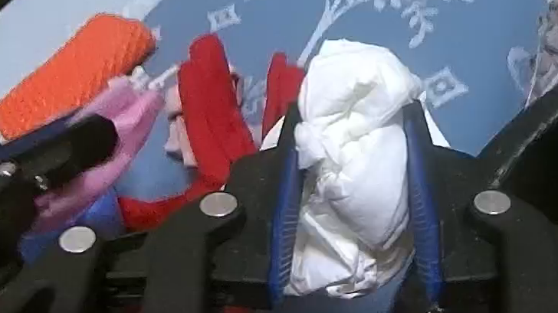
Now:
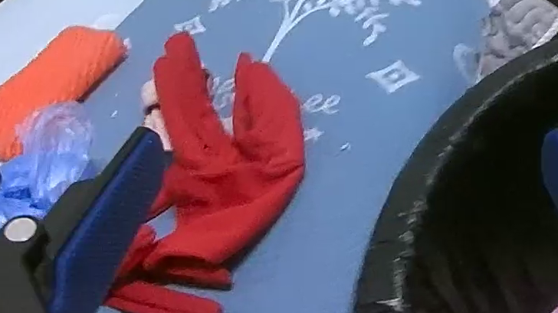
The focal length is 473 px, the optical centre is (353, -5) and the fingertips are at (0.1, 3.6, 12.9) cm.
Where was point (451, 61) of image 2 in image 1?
[505, 70]
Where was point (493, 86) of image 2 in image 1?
[550, 109]
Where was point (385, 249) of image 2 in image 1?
[415, 301]
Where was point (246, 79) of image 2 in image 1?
[279, 85]
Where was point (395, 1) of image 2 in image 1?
out of view
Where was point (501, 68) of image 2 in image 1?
out of view
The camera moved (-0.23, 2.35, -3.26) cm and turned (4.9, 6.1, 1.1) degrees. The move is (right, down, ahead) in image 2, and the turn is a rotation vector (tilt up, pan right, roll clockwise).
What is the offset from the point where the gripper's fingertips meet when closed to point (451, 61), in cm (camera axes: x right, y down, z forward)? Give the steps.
In image 1: (505, 70)
Lens distortion: small
With the camera's turn undone = (505, 70) rotated by (-4.9, -6.1, -1.1) degrees = (455, 107)
Disparity in y = 107 - 61 = 46 px
Pixels from centre = 107 - (-5) = 112 px
Depth = (focal length × move down - pixels from centre × move ahead) / disparity = (473 × 2.35 - 112 × (-3.26)) / 46 = (1111.55 - (-365.12)) / 46 = 1476.67 / 46 = 32.1 cm
Right of the camera ≈ 6.9 cm
Down from the camera ≈ 4.6 cm
From the fingertips = (right, down, depth) - fingertips = (6.9, 4.6, 32.1) - (0.1, 3.6, 12.9) = (6.8, 1.0, 19.2) cm
Between the fingers? no
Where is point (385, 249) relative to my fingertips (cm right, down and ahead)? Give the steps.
In image 1: (415, 301)
Lens distortion: too large to triangulate
Estimated depth ≈ 18.1 cm
Right of the camera ≈ 1.4 cm
Down from the camera ≈ 10.9 cm
From the fingertips = (right, down, depth) - fingertips = (1.4, 10.9, 18.1) - (0.1, 3.6, 12.9) = (1.3, 7.3, 5.2) cm
Between the fingers? no
